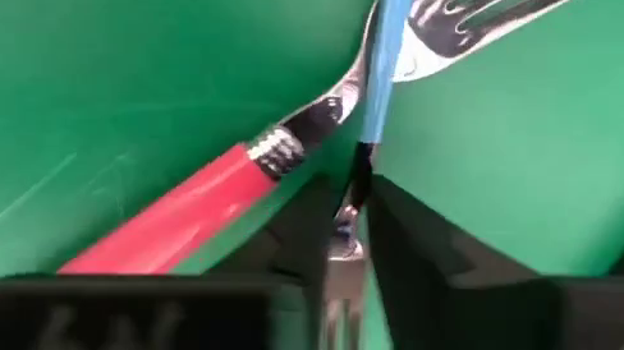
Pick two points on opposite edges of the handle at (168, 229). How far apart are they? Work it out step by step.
True size ≈ 1.3 cm
Endpoints: (151, 205), (187, 256)
Size in the image = √((187 − 151)² + (256 − 205)²) = 62 px
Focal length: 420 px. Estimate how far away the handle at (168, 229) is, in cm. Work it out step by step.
Distance = focal length × true size ÷ size in the image = 420 × 1.3 ÷ 62 = 8.8 cm
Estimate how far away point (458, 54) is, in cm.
8.8
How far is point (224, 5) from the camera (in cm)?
7.6
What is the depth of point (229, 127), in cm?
8.4
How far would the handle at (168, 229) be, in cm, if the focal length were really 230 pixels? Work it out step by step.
Distance = focal length × true size ÷ size in the image = 230 × 1.3 ÷ 62 = 4.8 cm
